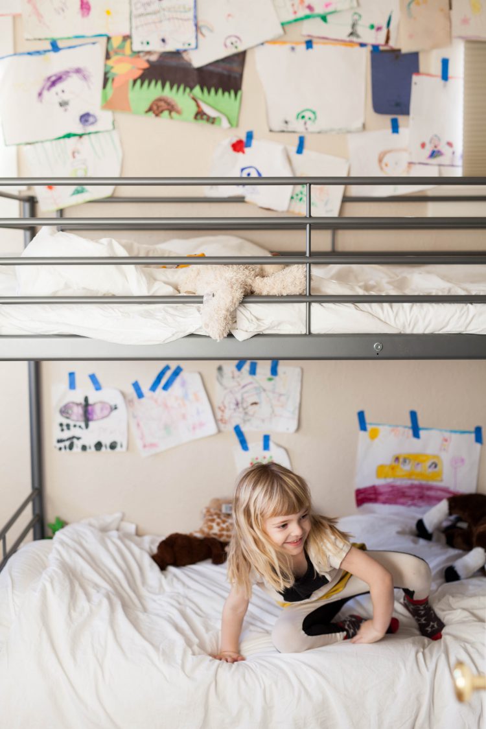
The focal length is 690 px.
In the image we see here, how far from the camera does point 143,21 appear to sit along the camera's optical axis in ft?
7.48

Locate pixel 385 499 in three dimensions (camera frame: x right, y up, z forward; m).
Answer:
(0.52, -0.49, 2.53)

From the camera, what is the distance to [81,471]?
252 centimetres

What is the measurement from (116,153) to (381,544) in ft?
5.20

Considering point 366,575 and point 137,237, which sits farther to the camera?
point 137,237

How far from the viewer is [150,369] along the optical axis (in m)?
2.46

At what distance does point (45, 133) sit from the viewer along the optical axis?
2.33 m

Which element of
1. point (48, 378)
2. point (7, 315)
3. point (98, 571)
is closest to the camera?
point (7, 315)

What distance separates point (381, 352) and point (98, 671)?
39.0 inches

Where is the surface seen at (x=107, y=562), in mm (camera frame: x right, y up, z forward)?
(-419, -613, 2141)

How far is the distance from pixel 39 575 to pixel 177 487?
0.66m

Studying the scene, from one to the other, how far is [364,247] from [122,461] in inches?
45.7

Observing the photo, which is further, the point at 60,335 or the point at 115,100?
the point at 115,100

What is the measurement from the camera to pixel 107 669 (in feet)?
5.27

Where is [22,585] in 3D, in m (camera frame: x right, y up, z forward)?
(-0.61, -0.61, 1.90)

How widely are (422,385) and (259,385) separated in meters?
0.59

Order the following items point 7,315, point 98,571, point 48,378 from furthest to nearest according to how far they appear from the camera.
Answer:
1. point 48,378
2. point 98,571
3. point 7,315

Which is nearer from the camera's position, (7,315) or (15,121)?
(7,315)

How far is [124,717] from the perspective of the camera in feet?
4.99

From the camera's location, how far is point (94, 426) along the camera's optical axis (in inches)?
97.7

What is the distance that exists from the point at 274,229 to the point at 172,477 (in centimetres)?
97

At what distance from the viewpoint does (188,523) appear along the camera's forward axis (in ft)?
8.36

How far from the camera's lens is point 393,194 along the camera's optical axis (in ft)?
7.75
